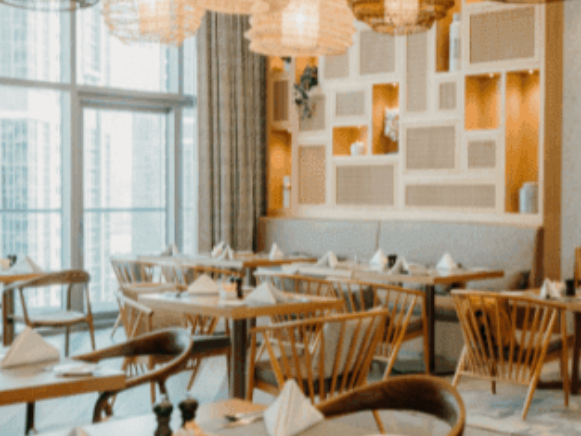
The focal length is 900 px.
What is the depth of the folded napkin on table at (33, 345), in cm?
322.1
